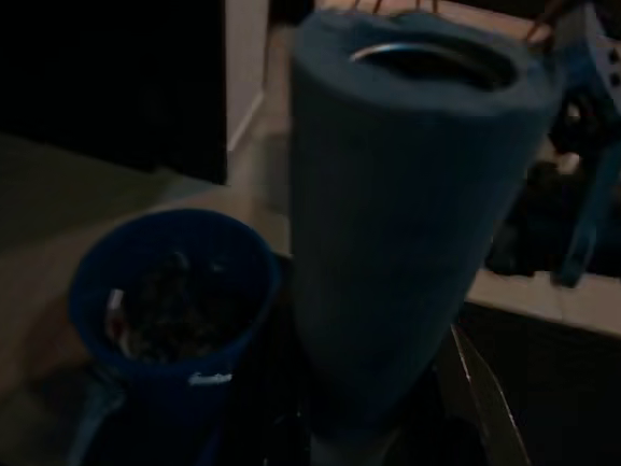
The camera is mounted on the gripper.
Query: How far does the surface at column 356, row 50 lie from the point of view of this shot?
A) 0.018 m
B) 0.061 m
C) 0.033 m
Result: B) 0.061 m
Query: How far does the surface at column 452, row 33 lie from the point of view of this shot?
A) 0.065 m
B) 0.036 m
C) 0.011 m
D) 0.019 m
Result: A) 0.065 m
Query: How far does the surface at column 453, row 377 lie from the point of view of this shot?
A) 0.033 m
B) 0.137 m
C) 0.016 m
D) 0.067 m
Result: D) 0.067 m
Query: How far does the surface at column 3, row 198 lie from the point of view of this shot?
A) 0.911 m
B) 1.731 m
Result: A) 0.911 m
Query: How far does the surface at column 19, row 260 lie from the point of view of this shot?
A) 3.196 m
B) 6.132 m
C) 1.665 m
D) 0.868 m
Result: D) 0.868 m
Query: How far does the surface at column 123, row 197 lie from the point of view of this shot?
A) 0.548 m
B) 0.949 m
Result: B) 0.949 m
